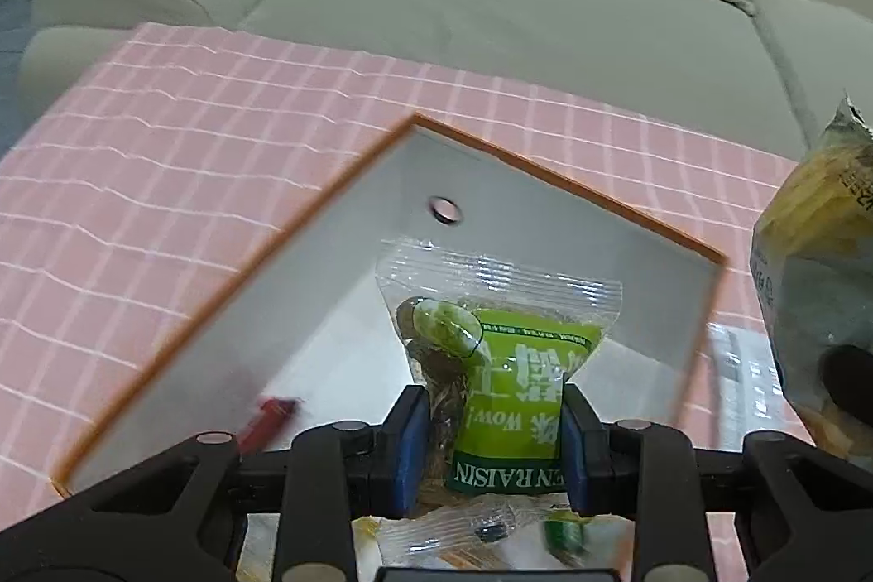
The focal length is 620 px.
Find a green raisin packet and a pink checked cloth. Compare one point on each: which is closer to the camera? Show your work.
Green raisin packet: pixel (496, 337), depth ≈ 13.7 cm
Pink checked cloth: pixel (193, 142), depth ≈ 48.1 cm
Comparison: 13.7 < 48.1
Answer: green raisin packet
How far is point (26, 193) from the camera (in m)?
0.41
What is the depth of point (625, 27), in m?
0.74
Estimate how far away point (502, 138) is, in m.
0.56
